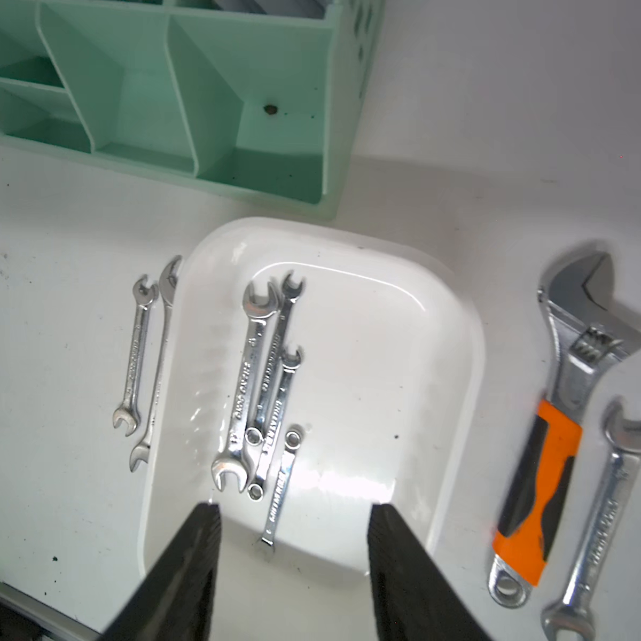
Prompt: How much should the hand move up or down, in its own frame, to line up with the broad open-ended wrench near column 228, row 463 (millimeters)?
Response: Down by 126 mm

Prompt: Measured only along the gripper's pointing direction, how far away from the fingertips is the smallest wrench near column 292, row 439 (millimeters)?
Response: Roughly 133 mm

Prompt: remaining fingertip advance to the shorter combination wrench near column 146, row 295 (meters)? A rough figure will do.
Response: Roughly 0.20 m

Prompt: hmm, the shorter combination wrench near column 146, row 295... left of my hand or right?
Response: Left

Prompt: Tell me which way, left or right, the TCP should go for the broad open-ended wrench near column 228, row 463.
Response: Left

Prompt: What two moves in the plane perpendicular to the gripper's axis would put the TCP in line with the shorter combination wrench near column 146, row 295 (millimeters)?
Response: Left by 111 mm; down by 23 mm

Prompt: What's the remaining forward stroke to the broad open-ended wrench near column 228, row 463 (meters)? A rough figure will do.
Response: Roughly 0.14 m

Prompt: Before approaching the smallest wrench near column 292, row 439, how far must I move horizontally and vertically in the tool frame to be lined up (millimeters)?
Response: Right by 4 mm; down by 100 mm

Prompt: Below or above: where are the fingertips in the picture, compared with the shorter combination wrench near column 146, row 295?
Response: Below

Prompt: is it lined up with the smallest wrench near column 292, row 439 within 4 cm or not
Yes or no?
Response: No

